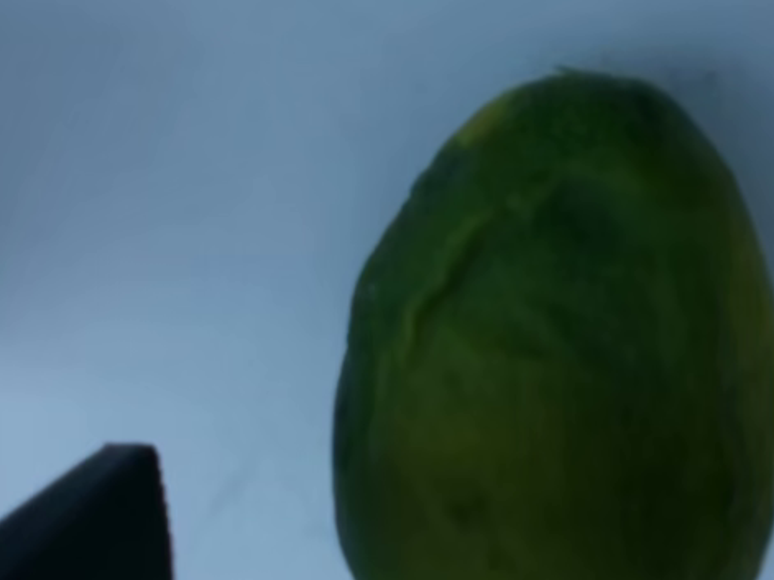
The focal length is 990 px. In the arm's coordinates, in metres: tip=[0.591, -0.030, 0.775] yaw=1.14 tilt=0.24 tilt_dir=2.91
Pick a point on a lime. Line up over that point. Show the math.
Lime: at (562, 362)
Going straight down, the gripper lands at: (541, 489)
Offset right in the picture: about 0.003 m
Offset up in the picture: about 0.016 m
Picture right, in the arm's axes = (cos(yaw), sin(yaw)) = (cos(1.14), sin(1.14)) = (0.418, 0.909)
Picture up, in the arm's axes = (-sin(yaw), cos(yaw)) = (-0.909, 0.418)
Move = offset right * picture right + offset up * picture up = 0.003 * (0.418, 0.909) + 0.016 * (-0.909, 0.418) = (-0.013, 0.009) m
Target = tip + move = (0.591, -0.030) + (-0.013, 0.009) = (0.578, -0.021) m
Distance to move = sqrt((-0.013)^2 + 0.009^2) = 0.016 m
Lined up before moving (within 0.02 m)? 0.016 < 0.02, so yes
